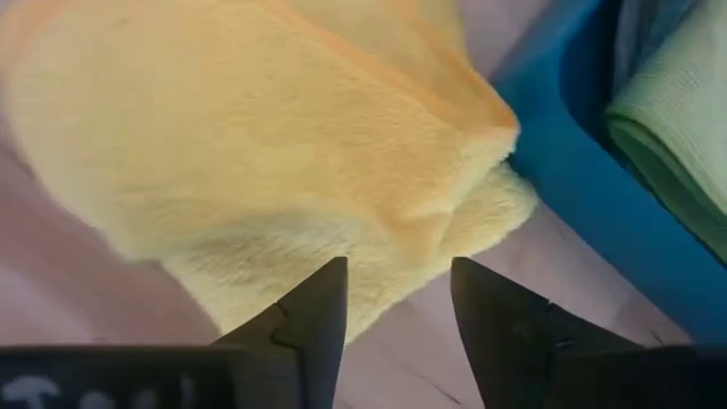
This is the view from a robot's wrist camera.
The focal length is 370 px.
[request] Please determine how far apart the crumpled yellow towel at [262, 149] and the point at [256, 269] are. Report lengths in millimetres.
[reply] 47 mm
[request] please estimate depth for the crumpled yellow towel at [262, 149]
Report lengths in millimetres.
[reply] 142 mm
[request] Could you check if the point at [287, 148] is closer to the camera than 200 mm?
[reply] yes
[request] Measure how far the point at [662, 78] and the point at [520, 157] are from each other. Report lengths in millimetres.
[reply] 63 mm
[request] How far is the point at [352, 347] from me, looking through this camera in millimetres?
[reply] 164 mm
